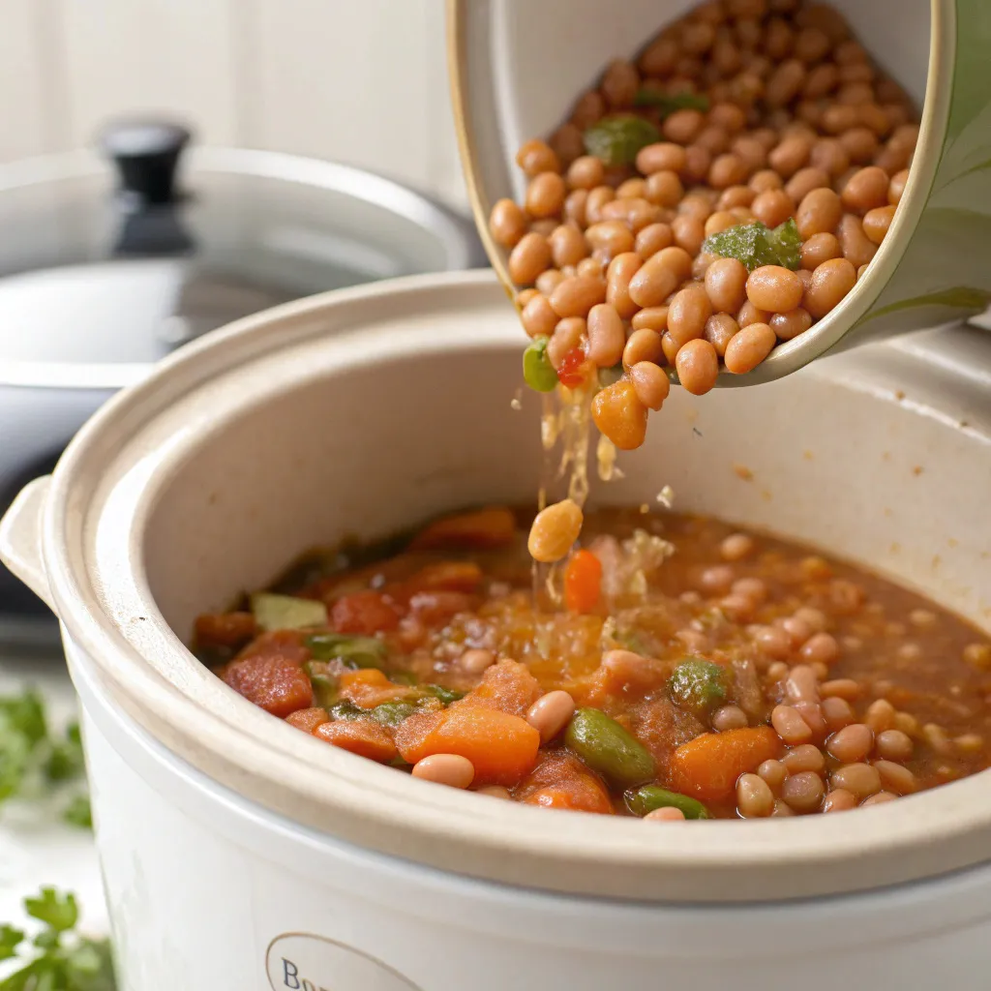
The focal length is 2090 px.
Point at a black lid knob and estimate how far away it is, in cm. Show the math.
Pixel: (146, 159)
Edge pixels: (135, 121), (159, 203)
Apparent size = sqrt((159 - 135)^2 + (203 - 121)^2) = 85 px
Actual size: about 3.4 cm
Depth = focal length * actual size / apparent size = 2090 * 3.4 / 85 = 83.6 cm
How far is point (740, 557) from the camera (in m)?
0.736
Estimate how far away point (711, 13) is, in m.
0.688
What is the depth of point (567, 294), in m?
0.635
